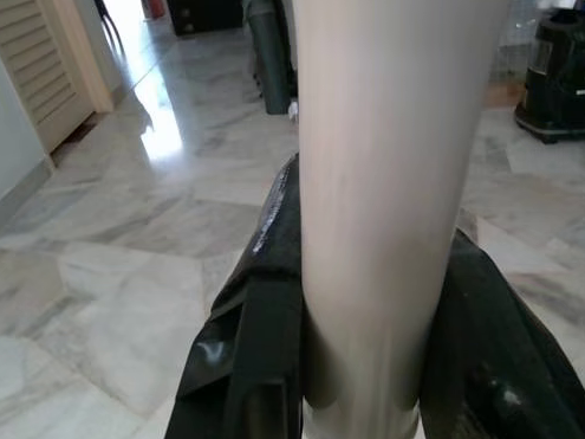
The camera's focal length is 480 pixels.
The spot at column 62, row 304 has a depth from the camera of 132.4 cm.
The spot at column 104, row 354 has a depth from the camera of 115.1 cm.
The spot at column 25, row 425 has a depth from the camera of 102.5 cm.
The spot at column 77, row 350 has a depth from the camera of 117.2 cm.
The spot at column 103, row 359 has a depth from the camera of 113.8 cm.
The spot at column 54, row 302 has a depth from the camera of 133.8 cm.
